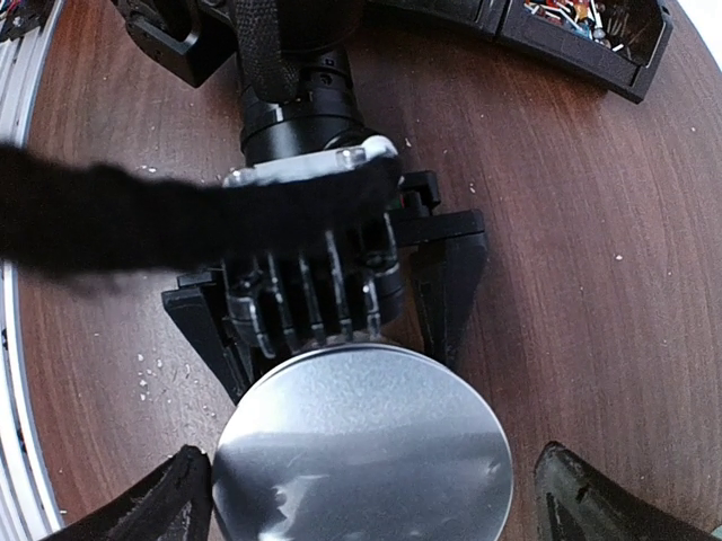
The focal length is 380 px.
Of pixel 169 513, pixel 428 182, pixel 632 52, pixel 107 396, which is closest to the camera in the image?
pixel 169 513

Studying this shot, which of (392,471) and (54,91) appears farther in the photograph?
(54,91)

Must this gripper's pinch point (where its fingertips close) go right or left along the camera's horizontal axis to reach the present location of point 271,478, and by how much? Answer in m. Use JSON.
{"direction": "left", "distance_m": 0.027}

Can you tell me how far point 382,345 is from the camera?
0.098 meters

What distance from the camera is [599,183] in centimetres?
22.7

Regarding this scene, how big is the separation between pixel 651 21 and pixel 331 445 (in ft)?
1.063

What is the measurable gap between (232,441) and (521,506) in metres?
0.191

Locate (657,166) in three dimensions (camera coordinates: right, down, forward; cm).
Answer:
(22.9, -8.0, 23.4)

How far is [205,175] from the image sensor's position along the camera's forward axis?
0.212 meters

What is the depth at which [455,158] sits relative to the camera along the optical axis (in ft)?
0.729

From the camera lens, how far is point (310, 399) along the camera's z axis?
92 mm

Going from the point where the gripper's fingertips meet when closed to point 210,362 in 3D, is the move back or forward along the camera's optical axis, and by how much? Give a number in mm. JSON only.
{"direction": "forward", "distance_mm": 56}

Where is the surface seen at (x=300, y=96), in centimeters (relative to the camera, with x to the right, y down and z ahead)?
(-2.6, -6.8, 14.1)

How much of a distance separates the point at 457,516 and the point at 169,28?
228mm

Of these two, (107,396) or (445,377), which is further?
(107,396)

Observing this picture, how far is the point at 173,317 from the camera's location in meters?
0.143

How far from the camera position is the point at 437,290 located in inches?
5.98

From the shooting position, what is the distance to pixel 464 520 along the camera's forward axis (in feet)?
0.289

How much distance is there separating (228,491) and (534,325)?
0.603 ft

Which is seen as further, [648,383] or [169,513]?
[648,383]

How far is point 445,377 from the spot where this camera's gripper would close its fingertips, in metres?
0.032

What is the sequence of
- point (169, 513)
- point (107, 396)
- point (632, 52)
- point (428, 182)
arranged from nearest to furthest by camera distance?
point (169, 513)
point (428, 182)
point (107, 396)
point (632, 52)

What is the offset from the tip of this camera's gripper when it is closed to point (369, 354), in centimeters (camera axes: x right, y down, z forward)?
(-0.1, -3.3, 0.3)

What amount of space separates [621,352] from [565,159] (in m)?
0.134

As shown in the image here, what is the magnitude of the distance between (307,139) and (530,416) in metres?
0.190

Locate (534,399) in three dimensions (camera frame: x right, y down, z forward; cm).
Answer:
(9.8, 7.7, 20.0)

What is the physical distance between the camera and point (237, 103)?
22.1 centimetres
